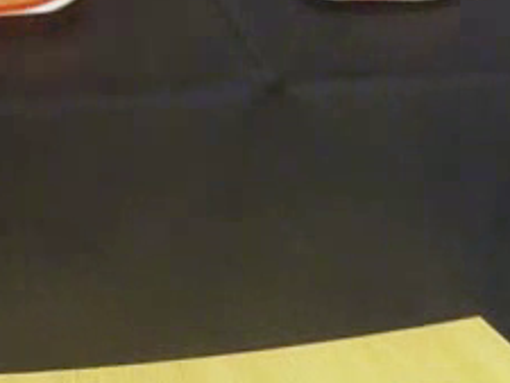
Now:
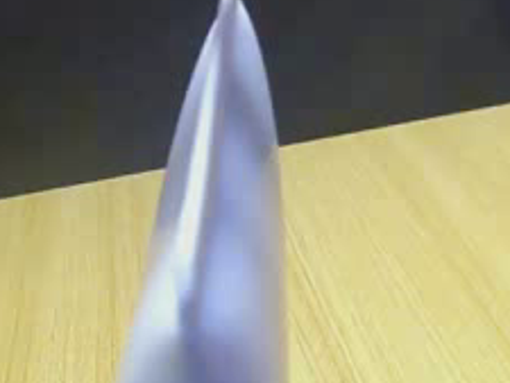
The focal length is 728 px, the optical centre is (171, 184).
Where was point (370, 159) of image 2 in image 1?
out of view
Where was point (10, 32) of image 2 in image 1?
out of view
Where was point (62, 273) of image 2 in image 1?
out of view
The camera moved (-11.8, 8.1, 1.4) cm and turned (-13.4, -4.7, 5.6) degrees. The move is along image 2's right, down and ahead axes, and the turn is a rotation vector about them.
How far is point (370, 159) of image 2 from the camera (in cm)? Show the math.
In image 1: out of view, so can't triangulate
Depth ≈ 66.4 cm
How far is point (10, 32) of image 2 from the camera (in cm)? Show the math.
In image 1: out of view, so can't triangulate
Depth ≈ 57.8 cm
